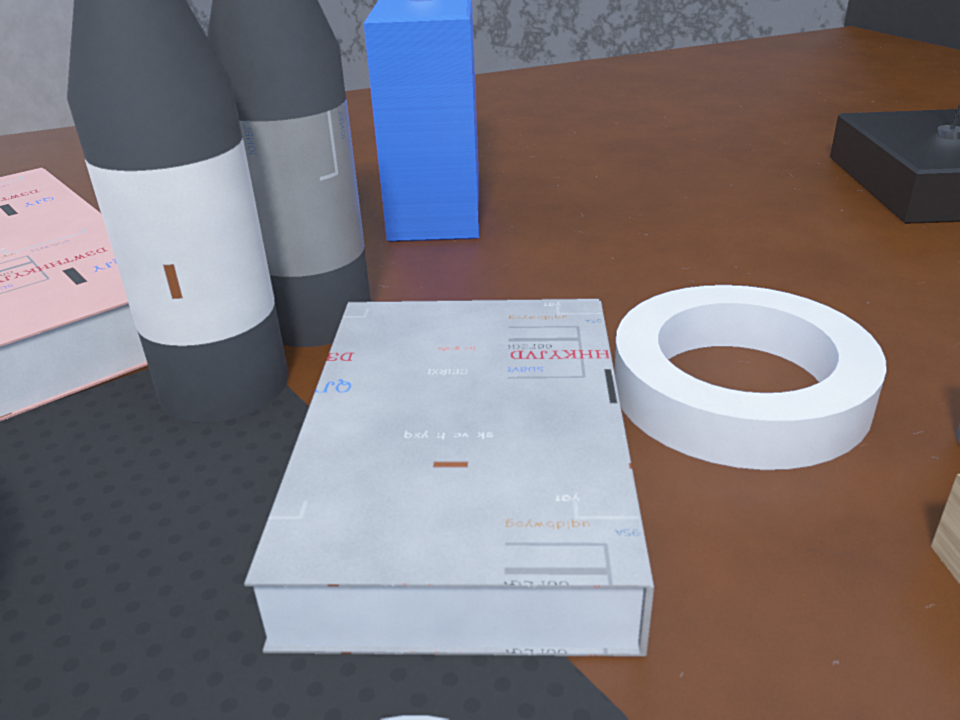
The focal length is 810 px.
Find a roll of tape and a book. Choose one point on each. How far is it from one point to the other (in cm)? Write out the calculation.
Roll of tape: at (746, 416), depth ≈ 31.1 cm
Book: at (460, 491), depth ≈ 26.8 cm
Difference in the image plane ≈ 11.1 cm
Depth difference = 31.1 − 26.8 = 4.3 cm
Total distance = √(difference in the image plane² + depth difference²) = √(11.1² + 4.3²) = 11.9 cm
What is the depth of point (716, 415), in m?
0.314
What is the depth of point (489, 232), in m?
0.528
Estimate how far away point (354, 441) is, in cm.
29.3
